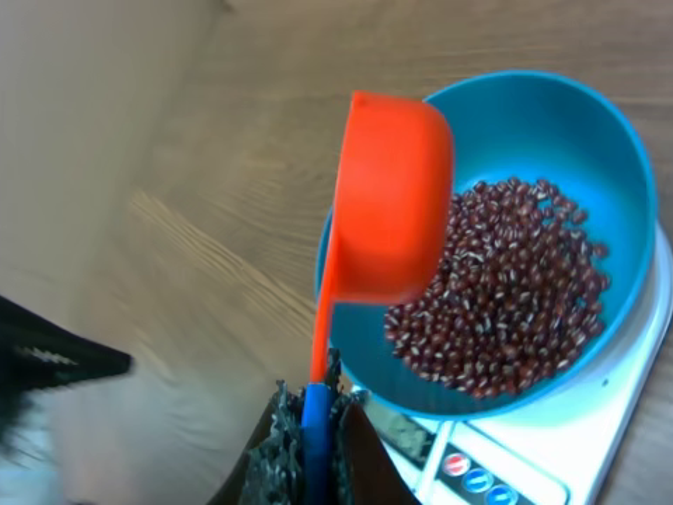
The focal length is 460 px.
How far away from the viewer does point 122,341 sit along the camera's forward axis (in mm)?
667

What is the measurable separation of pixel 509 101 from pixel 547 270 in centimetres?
8.8

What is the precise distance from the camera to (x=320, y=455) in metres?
0.07

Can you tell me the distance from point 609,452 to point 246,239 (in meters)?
0.41

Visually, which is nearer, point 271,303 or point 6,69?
point 271,303

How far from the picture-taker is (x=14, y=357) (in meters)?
0.23

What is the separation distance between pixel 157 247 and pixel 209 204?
135mm

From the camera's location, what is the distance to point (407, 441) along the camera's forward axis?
0.939 feet

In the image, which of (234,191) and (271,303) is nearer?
(271,303)

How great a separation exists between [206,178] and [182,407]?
0.33 meters

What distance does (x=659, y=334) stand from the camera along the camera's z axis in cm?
21.7

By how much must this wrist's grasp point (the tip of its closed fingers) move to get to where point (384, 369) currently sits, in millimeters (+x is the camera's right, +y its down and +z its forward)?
(27, 27, 146)

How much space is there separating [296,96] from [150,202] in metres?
0.37

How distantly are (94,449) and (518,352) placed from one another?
24.03 inches

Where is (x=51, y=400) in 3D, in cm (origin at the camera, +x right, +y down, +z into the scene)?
(-50.0, 25.9, 78.3)

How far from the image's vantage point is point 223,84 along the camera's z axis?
29.66 inches

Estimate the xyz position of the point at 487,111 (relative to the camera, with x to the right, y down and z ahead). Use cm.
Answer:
(8.1, -7.6, 24.6)

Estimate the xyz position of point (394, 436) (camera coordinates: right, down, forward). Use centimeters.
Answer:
(3.7, 11.9, 29.4)

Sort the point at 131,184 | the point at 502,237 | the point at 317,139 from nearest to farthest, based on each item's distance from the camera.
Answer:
the point at 502,237, the point at 317,139, the point at 131,184

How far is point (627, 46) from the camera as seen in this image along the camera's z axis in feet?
0.98

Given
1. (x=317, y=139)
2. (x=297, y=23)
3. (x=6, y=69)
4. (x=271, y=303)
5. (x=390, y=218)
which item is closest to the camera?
(x=390, y=218)

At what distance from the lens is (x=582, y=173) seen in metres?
0.23

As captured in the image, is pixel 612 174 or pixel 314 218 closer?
pixel 612 174

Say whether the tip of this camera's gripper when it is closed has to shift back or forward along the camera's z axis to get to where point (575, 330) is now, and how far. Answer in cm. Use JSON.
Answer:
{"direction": "forward", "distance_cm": 11.9}

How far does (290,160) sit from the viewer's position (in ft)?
1.73

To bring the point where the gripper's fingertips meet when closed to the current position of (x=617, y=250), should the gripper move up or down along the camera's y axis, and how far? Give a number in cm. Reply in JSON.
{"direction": "up", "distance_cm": 3.5}

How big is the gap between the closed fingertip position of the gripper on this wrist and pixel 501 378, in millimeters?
155
